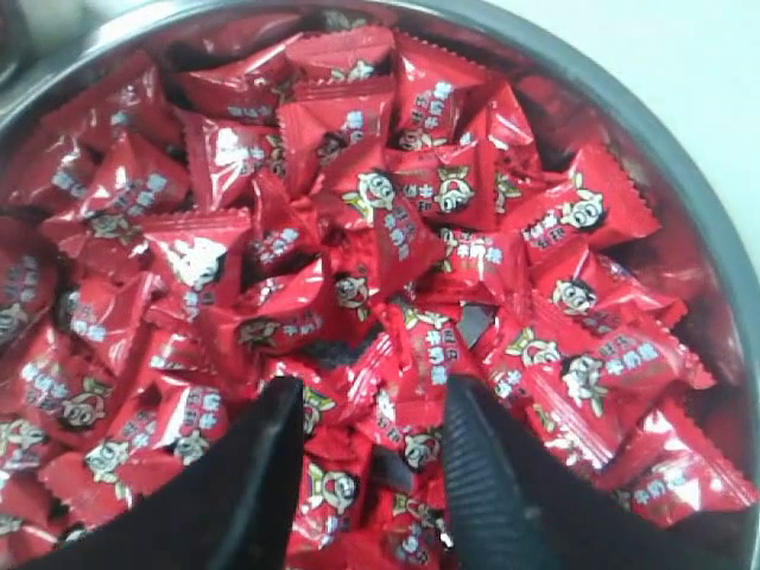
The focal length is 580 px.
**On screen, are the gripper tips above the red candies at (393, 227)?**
no

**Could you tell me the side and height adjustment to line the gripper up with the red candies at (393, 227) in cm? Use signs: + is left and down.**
-0.5, -2.5

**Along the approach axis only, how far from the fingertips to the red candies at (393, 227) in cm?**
5.0

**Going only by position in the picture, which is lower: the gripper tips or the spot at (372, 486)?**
the spot at (372, 486)

